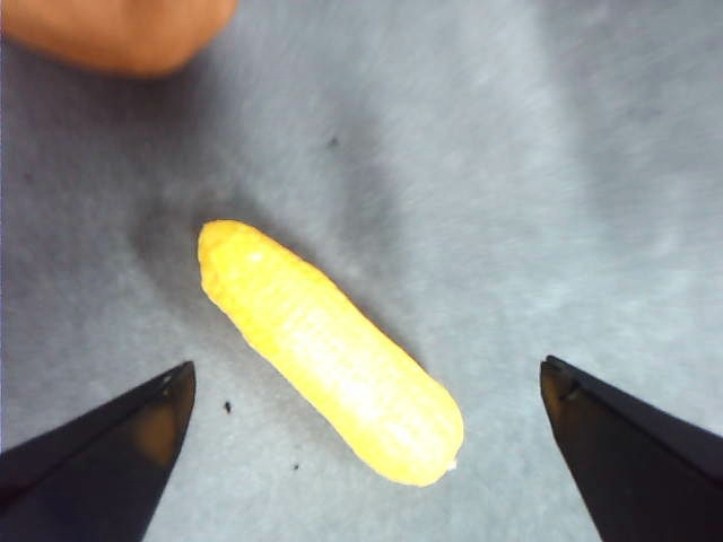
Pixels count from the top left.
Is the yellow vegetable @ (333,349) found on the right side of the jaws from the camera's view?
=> No
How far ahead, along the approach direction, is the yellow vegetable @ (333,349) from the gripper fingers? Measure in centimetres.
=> Around 5.9 centimetres forward.
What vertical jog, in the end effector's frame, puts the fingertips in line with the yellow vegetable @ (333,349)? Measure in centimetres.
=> Shift 2.0 centimetres down.
